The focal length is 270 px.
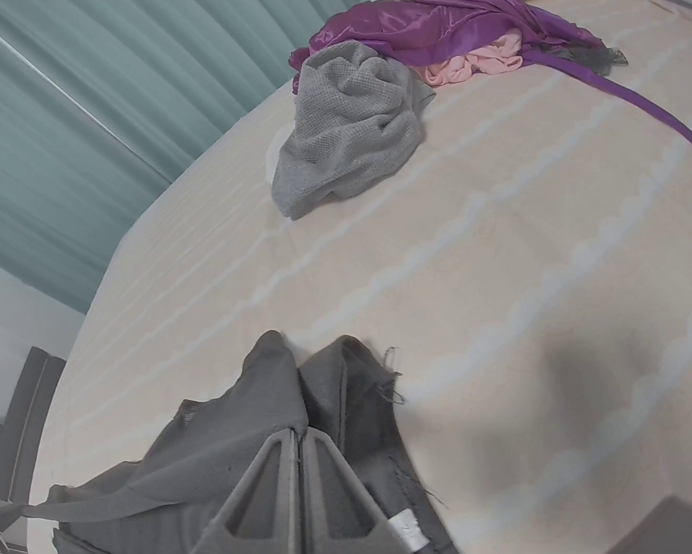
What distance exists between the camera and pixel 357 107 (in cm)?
23.5

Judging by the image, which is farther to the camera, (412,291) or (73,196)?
(73,196)

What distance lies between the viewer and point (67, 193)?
108.5 cm

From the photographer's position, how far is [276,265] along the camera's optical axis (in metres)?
0.267

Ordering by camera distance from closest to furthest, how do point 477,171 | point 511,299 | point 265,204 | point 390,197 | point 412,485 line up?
point 412,485 → point 511,299 → point 477,171 → point 390,197 → point 265,204

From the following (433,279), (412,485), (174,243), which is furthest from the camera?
(174,243)

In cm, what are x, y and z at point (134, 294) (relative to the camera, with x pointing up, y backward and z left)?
(-3.3, -48.0, 46.5)

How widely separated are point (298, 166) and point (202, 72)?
1.321m

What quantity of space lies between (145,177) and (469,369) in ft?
5.735

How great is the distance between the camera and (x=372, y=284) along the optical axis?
19.9 cm

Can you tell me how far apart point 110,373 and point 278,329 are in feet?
1.329

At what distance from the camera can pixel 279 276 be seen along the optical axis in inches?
10.01

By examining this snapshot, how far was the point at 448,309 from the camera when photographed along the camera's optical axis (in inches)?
6.40

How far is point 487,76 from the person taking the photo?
28.4 centimetres

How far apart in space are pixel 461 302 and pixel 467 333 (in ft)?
0.065

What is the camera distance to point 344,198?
27.2cm

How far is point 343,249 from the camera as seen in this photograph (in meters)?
0.232

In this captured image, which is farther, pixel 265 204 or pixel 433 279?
pixel 265 204

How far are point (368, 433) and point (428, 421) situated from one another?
3.3cm

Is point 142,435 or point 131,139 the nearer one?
point 142,435

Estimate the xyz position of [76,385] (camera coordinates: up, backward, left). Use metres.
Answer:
(-0.265, -0.422, 0.651)

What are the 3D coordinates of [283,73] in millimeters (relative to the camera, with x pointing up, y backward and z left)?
(1030, -1155, 269)

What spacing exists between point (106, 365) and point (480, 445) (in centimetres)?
59.4
